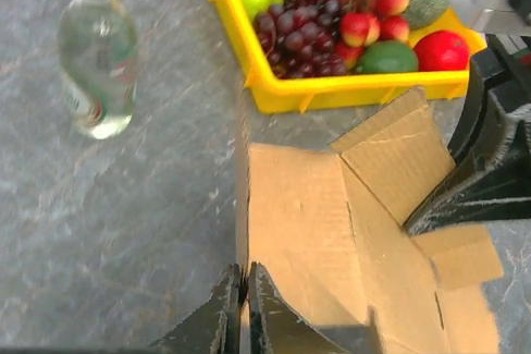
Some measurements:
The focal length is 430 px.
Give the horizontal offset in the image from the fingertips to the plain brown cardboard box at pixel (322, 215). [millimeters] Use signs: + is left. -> -36
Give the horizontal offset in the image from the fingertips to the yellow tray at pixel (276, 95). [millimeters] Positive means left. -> -32
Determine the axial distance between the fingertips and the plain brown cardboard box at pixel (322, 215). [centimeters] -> 4.8
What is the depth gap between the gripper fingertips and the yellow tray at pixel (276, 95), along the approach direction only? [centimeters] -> 31.5
